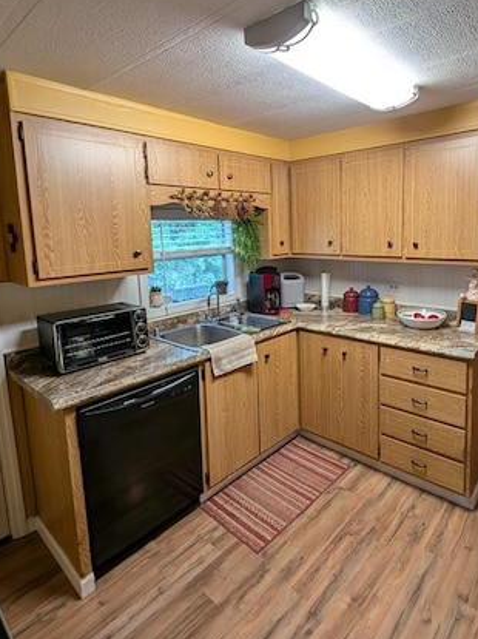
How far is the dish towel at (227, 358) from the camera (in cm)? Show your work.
Edges: (210, 362), (256, 346)
Real size ≈ 29.1 cm
Size in pixels = √((256 − 210)² + (362 − 346)²) = 49 px
Focal length ≈ 380 px
Distance from the camera = focal length × real size ÷ size in pixels = 380 × 29.1 ÷ 49 = 225.7 cm
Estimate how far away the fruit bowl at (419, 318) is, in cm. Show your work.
Edges: (397, 317), (447, 317)
Real size ≈ 33.0 cm
Size in pixels = 447 − 397 = 50 px
Distance from the camera = focal length × real size ÷ size in pixels = 380 × 33.0 ÷ 50 = 250.8 cm
